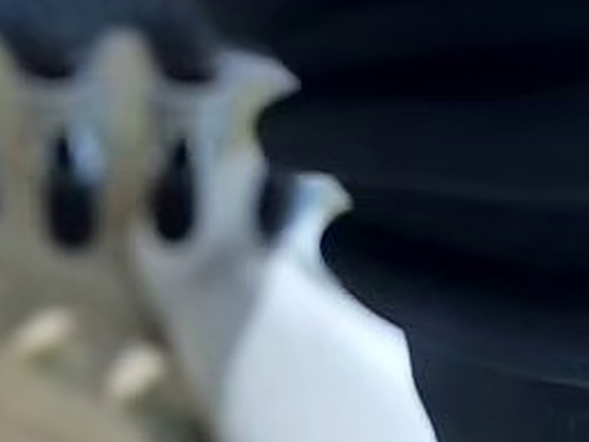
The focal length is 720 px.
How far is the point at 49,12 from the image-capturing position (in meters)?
0.102

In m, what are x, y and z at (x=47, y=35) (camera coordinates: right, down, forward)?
(-0.036, -0.027, 0.107)

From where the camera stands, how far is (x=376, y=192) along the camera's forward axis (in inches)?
3.26

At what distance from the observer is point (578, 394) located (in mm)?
82

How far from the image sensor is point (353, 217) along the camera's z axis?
0.287 ft

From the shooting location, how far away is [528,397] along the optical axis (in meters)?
0.085

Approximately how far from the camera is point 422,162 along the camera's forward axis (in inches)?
2.78

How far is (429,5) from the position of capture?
0.068 m

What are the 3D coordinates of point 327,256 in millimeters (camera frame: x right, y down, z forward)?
(4, 4, 89)

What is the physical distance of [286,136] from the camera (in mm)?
80

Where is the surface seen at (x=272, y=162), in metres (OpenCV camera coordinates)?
(-0.003, -0.006, 0.083)

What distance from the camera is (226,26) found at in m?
0.083
